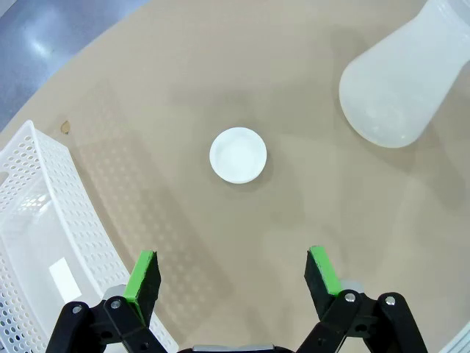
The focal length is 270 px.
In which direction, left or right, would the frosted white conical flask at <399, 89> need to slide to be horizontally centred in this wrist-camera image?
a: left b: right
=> a
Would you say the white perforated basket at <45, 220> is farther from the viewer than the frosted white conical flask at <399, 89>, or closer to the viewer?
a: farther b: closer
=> a
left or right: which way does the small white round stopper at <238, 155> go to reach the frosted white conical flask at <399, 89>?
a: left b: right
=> b
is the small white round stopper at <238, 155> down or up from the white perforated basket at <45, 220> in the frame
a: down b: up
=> b
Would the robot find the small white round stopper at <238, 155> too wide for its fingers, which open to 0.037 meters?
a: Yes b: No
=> a
